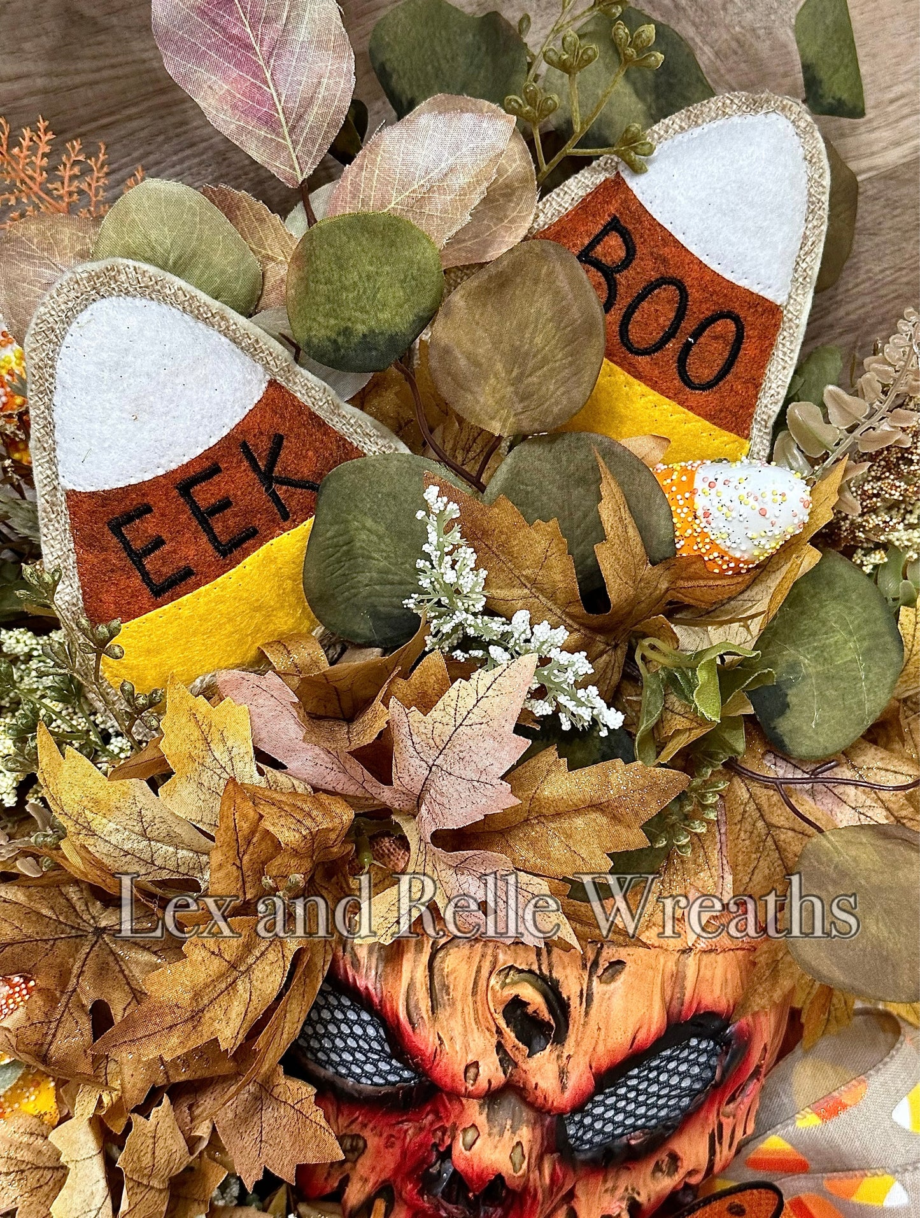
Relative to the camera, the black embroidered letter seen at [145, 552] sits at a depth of 412 mm.
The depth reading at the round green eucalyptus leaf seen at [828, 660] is 432 mm.
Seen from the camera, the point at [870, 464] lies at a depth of 461 mm.
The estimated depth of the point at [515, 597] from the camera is 404 mm.
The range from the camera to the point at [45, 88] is 446 mm.
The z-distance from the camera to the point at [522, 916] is 395 mm.
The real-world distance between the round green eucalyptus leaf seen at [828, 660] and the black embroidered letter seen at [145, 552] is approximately 224 mm.
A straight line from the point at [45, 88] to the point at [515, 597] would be 238 mm long.
